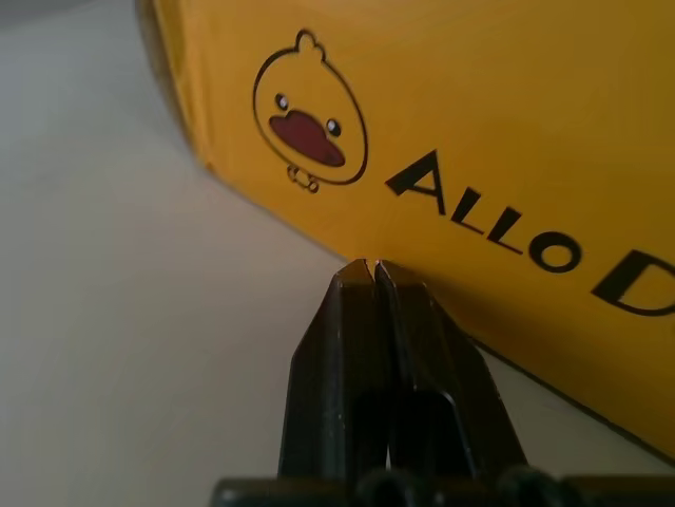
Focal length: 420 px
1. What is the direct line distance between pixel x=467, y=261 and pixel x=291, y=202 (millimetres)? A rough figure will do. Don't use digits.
forty-nine millimetres
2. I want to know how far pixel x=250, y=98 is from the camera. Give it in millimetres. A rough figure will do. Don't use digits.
ninety-four millimetres
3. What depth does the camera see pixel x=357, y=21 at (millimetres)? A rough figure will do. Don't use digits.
sixty-nine millimetres
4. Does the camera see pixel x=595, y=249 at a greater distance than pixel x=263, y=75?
no
